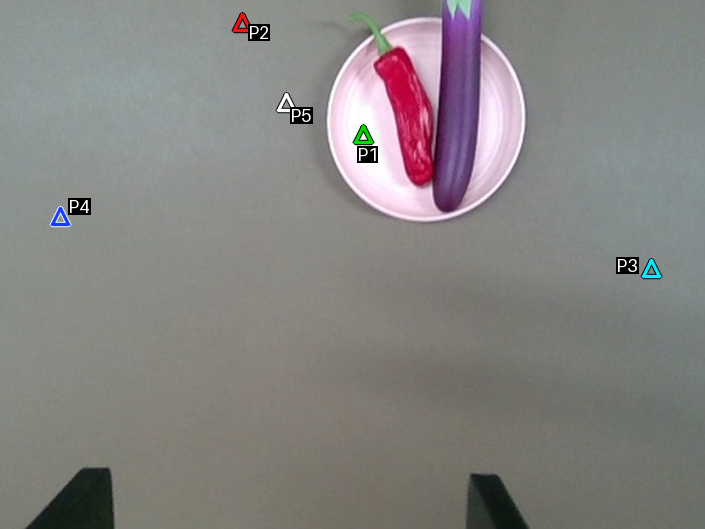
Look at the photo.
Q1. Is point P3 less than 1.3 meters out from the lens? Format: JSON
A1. {"value": true}

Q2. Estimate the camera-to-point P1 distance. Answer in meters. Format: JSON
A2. {"value_m": 0.62}

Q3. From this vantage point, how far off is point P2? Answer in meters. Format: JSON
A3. {"value_m": 0.61}

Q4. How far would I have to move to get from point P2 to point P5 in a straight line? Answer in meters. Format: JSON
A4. {"value_m": 0.09}

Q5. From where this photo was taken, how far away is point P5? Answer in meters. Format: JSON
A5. {"value_m": 0.63}

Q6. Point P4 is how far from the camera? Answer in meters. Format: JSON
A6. {"value_m": 0.63}

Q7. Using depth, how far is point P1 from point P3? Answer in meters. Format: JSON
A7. {"value_m": 0.34}

